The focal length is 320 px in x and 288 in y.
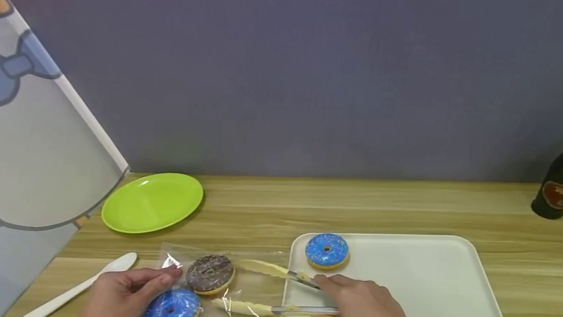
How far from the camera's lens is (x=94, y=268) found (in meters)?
0.539

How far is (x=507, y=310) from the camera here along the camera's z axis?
14.84 inches

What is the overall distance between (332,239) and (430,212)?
0.210 meters

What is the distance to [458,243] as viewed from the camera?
0.481 m

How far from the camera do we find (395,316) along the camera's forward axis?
0.329m

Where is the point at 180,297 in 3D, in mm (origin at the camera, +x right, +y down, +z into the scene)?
(-137, 212, 445)

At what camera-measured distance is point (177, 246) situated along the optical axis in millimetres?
533

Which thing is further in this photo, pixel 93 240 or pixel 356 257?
pixel 93 240

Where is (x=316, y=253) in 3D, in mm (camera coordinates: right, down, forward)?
(52, 162, 474)

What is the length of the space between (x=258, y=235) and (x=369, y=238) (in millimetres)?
194

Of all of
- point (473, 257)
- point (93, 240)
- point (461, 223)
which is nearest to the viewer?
point (473, 257)

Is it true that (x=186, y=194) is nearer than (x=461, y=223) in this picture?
No

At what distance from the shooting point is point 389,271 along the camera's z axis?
1.504 ft

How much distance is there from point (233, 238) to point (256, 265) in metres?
0.101

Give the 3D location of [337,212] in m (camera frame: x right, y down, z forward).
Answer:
(0.105, 0.113, 0.585)

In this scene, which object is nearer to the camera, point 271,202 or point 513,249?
point 513,249

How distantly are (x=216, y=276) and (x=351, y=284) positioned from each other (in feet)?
0.685

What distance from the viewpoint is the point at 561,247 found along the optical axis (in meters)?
0.453

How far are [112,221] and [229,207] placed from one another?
7.66 inches

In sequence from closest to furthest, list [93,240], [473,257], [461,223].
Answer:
[473,257] → [461,223] → [93,240]

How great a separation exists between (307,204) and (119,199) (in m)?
0.343

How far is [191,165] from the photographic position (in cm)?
70.7

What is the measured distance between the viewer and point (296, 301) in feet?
1.443
